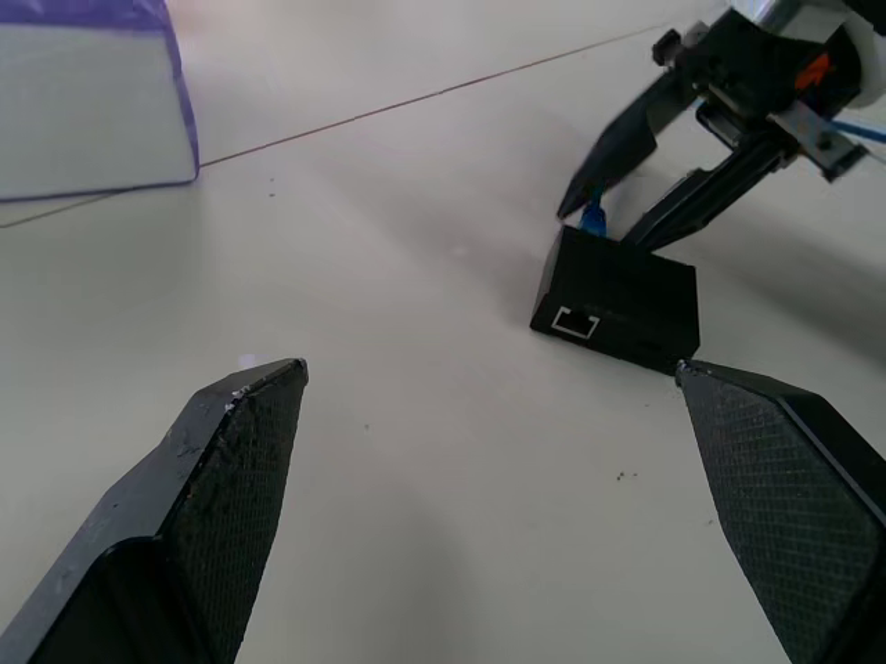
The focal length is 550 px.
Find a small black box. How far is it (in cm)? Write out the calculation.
Pixel: (619, 300)
Opposite edges: (544, 275), (697, 326)
Size in pixels = sqrt((697 - 544)**2 + (326 - 275)**2) = 161 px
Real size ~ 5.8 cm
Distance = focal length * real size / size in pixels = 550 * 5.8 / 161 = 19.8 cm
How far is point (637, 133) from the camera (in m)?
0.213
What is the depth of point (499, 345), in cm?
19.1
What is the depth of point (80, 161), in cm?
18.9
